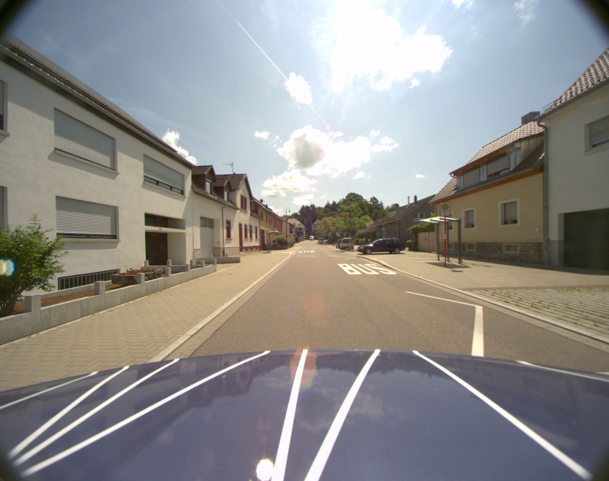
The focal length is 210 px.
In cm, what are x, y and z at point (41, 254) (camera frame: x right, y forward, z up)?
(-547, 442, -24)

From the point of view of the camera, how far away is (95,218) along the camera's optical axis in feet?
26.9

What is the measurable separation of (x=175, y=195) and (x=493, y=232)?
65.3 ft

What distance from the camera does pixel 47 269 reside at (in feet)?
15.1

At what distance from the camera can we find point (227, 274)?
407 inches

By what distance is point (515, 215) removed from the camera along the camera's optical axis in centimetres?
1243

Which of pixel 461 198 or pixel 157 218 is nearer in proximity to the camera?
pixel 157 218

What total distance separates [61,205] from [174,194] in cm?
569

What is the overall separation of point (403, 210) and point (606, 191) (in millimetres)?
26037

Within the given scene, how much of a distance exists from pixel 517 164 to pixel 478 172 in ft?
12.0

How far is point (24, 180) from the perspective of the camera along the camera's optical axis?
6.17 meters

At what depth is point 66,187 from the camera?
23.6 feet

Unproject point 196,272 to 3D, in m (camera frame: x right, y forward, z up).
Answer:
(-5.17, 10.08, -1.39)

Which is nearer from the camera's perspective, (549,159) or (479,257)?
(549,159)

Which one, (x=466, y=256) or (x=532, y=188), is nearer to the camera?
(x=532, y=188)

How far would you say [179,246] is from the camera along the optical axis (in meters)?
13.7

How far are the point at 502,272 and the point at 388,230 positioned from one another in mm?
33421

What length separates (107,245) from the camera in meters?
8.49

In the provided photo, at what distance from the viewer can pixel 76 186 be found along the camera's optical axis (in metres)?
7.49

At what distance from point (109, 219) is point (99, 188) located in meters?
1.22

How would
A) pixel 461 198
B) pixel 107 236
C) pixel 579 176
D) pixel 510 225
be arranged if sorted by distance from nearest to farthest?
pixel 107 236 → pixel 579 176 → pixel 510 225 → pixel 461 198

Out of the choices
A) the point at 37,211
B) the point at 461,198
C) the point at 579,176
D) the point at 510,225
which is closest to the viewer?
the point at 37,211

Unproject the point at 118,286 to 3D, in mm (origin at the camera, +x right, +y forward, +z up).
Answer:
(-5726, 6552, -1335)
